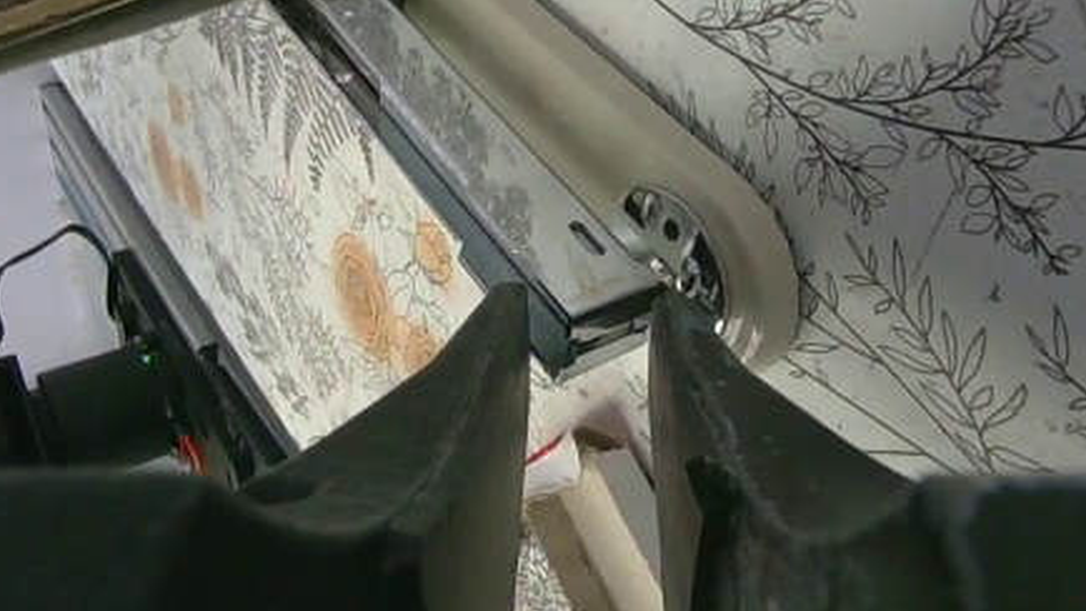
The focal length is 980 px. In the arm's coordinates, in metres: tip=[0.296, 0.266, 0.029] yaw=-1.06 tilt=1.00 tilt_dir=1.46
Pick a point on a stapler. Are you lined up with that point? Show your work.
Stapler: at (619, 239)
Where the gripper would land if it went straight down: (714, 264)
Gap right in the image ≈ -0.008 m
Gap up in the image ≈ 0.006 m
Image right, in the arm's axes = (cos(yaw), sin(yaw)) = (cos(-1.06), sin(-1.06)) = (0.489, -0.872)
Image up, in the arm's axes = (-sin(yaw), cos(yaw)) = (0.872, 0.489)
Move = gap right · image right + gap up · image up = -0.008 · (0.489, -0.872) + 0.006 · (0.872, 0.489) = (0.001, 0.010) m
New position = tip + move = (0.296, 0.266) + (0.001, 0.010) = (0.297, 0.276) m
Distance to move = √(0.001² + 0.010²) = 0.010 m
Lined up (within 0.02 m)? 0.010 < 0.02, so yes
